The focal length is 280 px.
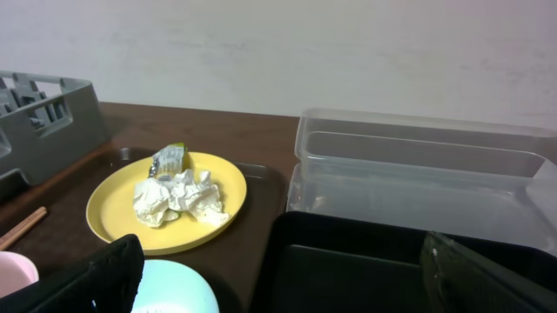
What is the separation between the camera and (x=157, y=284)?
233 mm

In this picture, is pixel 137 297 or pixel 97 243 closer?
pixel 137 297

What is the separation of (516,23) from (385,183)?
0.422 meters

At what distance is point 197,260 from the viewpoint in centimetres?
28.8

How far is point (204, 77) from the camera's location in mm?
601

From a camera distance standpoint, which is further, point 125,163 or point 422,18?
point 422,18

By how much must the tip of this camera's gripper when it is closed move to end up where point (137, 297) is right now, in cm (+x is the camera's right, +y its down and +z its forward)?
(-11.6, 8.4, 13.8)

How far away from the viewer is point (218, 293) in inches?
10.17

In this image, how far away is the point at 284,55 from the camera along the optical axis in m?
0.558

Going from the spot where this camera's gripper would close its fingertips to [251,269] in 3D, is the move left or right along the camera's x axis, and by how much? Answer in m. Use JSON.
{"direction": "left", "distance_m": 0.024}

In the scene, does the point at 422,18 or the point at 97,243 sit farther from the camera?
the point at 422,18

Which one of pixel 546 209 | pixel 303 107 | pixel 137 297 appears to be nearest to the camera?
pixel 137 297

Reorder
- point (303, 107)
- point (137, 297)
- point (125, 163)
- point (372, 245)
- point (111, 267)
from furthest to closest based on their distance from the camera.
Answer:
point (303, 107) → point (125, 163) → point (372, 245) → point (137, 297) → point (111, 267)

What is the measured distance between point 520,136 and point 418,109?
0.235m

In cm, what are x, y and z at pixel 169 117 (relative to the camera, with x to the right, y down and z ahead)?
(-22.5, -7.9, 59.5)

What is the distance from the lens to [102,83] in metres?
0.635

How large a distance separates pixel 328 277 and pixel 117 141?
0.428 metres

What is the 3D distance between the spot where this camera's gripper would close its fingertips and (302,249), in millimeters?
222

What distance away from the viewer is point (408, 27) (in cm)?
51.0

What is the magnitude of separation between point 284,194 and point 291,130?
8.33 inches

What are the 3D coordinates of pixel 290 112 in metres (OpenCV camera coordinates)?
(0.031, -0.093, 0.616)

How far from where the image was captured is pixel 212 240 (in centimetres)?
31.2

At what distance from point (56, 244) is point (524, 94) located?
0.785 m

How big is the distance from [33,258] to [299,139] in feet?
0.980

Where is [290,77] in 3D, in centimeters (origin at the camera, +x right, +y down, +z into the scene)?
(2.9, -15.9, 57.9)

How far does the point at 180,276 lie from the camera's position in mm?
227

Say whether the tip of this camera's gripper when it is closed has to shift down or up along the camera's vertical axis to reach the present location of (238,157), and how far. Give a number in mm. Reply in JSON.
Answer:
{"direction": "up", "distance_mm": 31}
